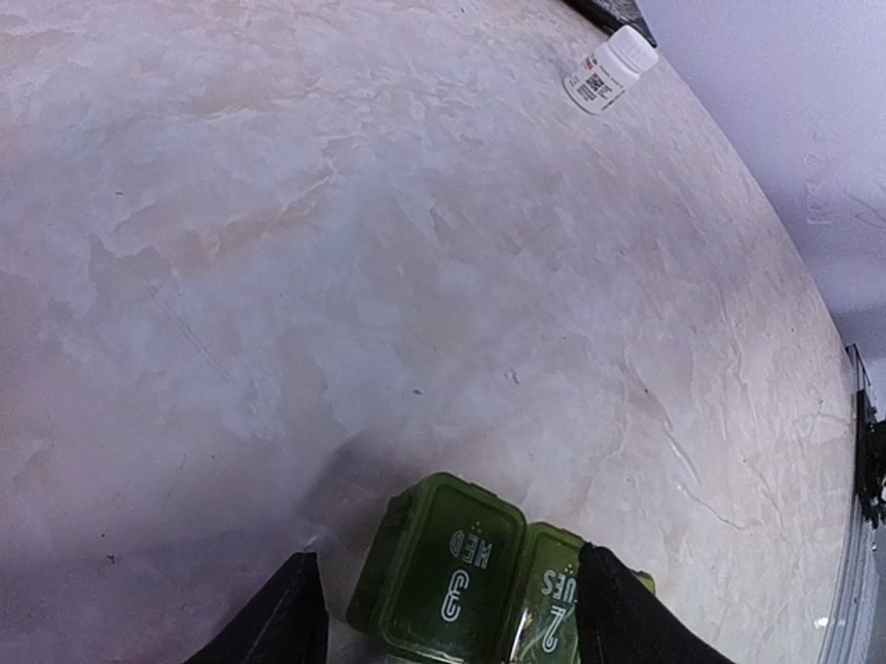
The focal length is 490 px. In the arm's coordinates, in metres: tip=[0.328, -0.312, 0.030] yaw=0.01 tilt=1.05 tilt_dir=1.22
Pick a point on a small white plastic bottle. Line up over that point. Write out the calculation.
Small white plastic bottle: pixel (619, 61)
Where the gripper would land: (450, 574)
Gap right in the picture ≈ 0.110 m
Gap up in the picture ≈ 0.259 m
Picture right, in the arm's axes = (cos(yaw), sin(yaw)) = (cos(0.01), sin(0.01)) = (1.000, 0.010)
Picture up, in the arm's axes = (-sin(yaw), cos(yaw)) = (-0.010, 1.000)
Move = gap right * picture right + gap up * picture up = 0.110 * (1.000, 0.010) + 0.259 * (-0.010, 1.000) = (0.107, 0.260) m
New position = tip + move = (0.328, -0.312) + (0.107, 0.260) = (0.435, -0.052) m
Distance to move = sqrt(0.107^2 + 0.260^2) = 0.281 m
Lined up before the move (within 0.02 m)? 0.281 >= 0.02, so no
